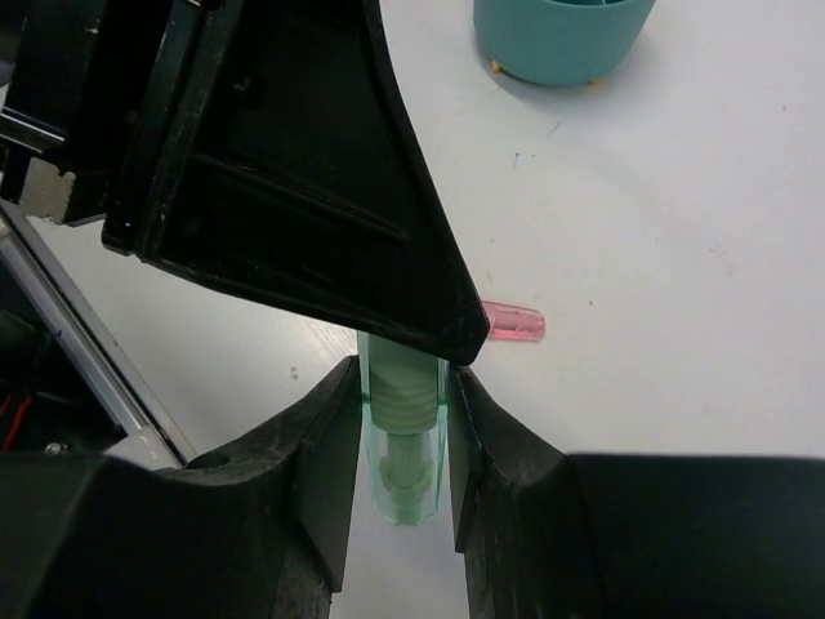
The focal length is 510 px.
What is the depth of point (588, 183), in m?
0.415
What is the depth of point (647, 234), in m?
0.399
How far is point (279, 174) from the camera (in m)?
0.109
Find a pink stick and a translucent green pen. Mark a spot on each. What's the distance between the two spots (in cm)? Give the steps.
Pink stick: pixel (514, 321), depth ≈ 36.1 cm
Translucent green pen: pixel (406, 464), depth ≈ 16.3 cm
Gap across the image ≈ 8.1 cm
Depth gap = 36.1 − 16.3 = 19.8 cm
Total distance = √(gap across the image² + depth gap²) = √(8.1² + 19.8²) = 21.4 cm
